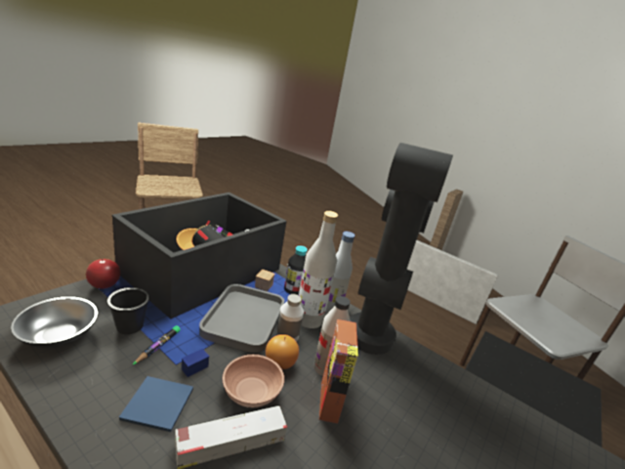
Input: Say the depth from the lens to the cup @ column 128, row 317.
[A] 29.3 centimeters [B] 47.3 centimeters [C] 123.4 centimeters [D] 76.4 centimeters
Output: D
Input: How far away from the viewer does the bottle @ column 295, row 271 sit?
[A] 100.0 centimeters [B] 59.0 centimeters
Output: A
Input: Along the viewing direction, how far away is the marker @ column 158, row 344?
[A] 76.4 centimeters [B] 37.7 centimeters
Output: A
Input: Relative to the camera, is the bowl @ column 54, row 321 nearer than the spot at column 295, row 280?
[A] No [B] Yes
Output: B
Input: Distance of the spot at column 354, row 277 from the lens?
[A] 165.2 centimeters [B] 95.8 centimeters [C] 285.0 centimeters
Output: C
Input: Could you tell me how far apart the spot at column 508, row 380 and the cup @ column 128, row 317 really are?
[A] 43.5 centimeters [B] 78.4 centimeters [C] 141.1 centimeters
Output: C
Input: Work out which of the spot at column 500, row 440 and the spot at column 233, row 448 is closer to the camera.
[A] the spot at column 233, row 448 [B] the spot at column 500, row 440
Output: A
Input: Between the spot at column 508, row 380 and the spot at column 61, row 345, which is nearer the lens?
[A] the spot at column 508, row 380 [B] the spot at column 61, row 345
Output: B
